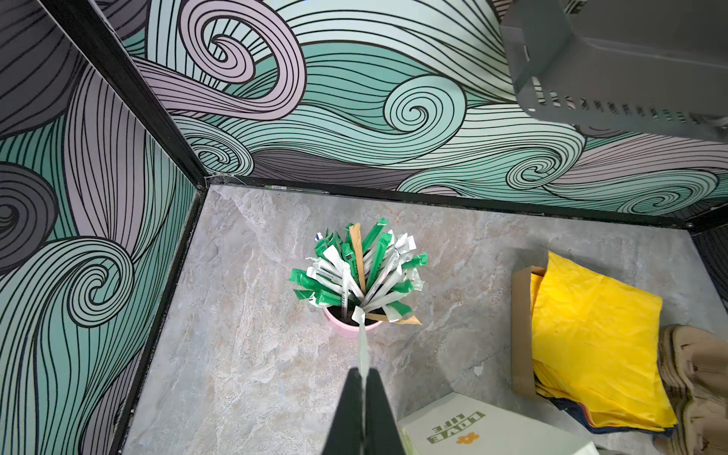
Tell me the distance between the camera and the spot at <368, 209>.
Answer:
55.9 centimetres
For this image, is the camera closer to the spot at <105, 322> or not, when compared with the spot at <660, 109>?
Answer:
No
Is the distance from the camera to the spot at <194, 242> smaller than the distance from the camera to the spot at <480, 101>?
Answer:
No
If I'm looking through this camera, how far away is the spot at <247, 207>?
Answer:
53.8 centimetres
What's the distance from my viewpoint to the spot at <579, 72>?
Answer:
19.7 centimetres
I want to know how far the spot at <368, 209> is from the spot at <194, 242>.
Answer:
35.3 centimetres
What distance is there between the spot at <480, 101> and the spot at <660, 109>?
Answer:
22.3 centimetres
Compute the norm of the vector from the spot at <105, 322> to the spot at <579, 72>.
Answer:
62.3 centimetres
